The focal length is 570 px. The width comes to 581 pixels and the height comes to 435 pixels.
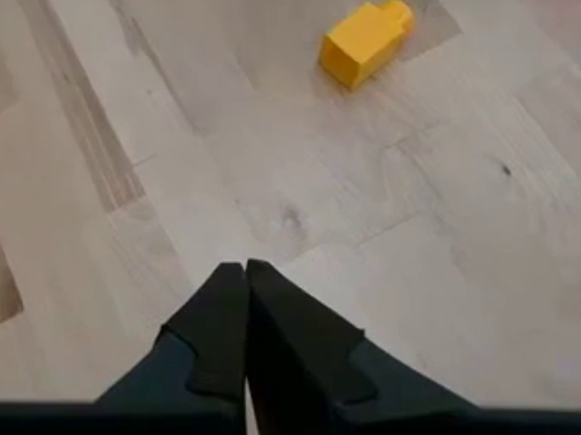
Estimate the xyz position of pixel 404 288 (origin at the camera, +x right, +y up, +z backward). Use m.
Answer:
(0.062, -0.040, -0.339)

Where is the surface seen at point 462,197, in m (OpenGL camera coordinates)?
(0.099, 0.013, -0.357)

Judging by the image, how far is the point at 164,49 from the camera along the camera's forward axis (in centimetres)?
37.2

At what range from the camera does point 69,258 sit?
327 millimetres

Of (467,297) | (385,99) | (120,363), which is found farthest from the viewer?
(385,99)

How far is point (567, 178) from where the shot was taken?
36.6 centimetres

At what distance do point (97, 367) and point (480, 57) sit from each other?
0.307m

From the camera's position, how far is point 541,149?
370 millimetres

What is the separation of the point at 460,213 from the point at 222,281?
0.930 ft

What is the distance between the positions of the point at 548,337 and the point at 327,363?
0.303m

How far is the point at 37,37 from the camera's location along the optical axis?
14.52 inches

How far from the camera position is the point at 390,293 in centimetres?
33.7

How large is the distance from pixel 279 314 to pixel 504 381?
0.281 m

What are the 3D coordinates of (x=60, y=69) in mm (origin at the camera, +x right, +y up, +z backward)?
(-156, 101, -363)

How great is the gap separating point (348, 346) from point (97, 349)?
27.4cm

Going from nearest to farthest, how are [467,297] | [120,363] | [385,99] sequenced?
[120,363] < [467,297] < [385,99]

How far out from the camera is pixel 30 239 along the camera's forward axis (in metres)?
0.329

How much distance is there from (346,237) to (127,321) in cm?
13.7

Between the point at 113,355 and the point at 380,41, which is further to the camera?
the point at 380,41

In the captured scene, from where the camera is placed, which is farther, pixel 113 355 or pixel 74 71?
pixel 74 71

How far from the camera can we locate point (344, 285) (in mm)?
337

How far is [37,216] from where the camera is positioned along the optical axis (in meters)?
0.333
